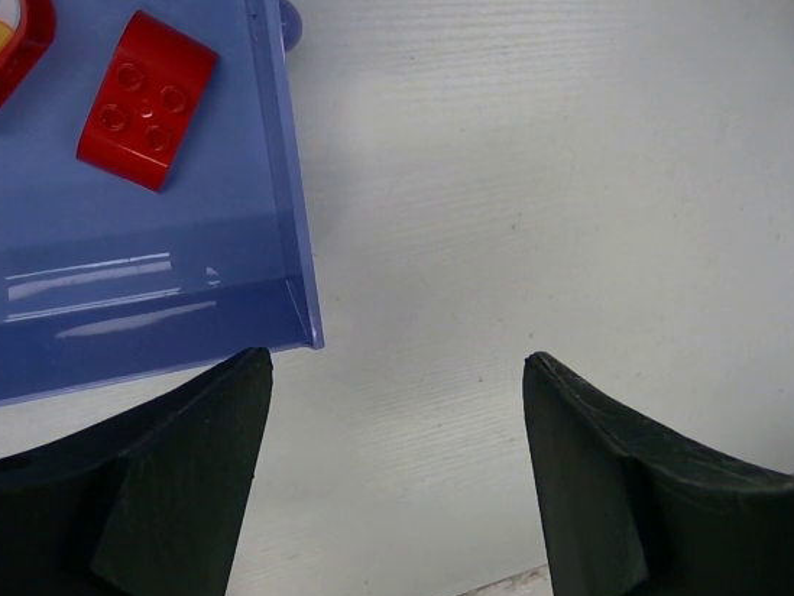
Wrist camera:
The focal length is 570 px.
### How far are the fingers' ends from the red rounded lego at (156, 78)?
approx. 0.141 meters

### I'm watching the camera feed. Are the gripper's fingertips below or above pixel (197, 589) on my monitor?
above

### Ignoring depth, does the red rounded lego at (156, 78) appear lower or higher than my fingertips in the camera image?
higher

